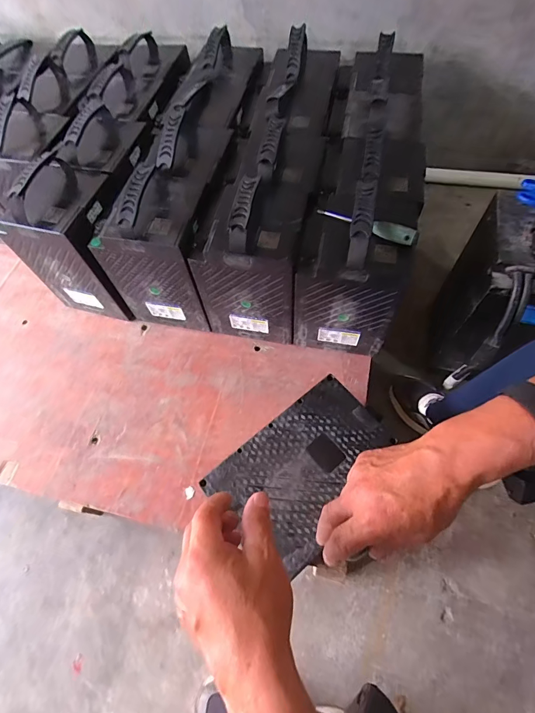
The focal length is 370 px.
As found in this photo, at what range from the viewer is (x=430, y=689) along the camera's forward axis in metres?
0.607

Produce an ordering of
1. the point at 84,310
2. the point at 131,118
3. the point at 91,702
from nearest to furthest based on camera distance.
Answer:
the point at 91,702 → the point at 131,118 → the point at 84,310

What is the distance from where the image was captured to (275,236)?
0.576 m

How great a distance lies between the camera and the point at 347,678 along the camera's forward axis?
0.621 m

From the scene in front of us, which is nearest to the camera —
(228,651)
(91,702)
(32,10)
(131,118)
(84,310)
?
(228,651)

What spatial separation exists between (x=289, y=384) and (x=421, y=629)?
0.488 metres

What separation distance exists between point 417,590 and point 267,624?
1.873ft

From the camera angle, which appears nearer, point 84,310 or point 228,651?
point 228,651

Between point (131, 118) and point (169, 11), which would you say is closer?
point (131, 118)

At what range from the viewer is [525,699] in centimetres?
59.2

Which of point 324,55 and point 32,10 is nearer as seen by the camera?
point 324,55

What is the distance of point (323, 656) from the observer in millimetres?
634

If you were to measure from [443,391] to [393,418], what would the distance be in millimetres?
122

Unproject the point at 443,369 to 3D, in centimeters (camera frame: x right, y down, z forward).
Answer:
(39.0, 2.8, 81.7)

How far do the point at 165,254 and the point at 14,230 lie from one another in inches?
11.02

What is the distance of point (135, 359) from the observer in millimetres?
789

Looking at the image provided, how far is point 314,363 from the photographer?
76.0 cm

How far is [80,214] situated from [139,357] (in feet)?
0.975

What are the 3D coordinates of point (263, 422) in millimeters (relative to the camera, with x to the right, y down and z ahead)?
(-7, 125, 701)

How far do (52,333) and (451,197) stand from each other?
3.724 ft

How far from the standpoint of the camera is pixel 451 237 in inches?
39.97

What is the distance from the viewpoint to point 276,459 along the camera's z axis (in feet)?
1.759

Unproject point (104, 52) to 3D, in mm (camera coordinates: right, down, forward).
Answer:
(-405, -757, 918)
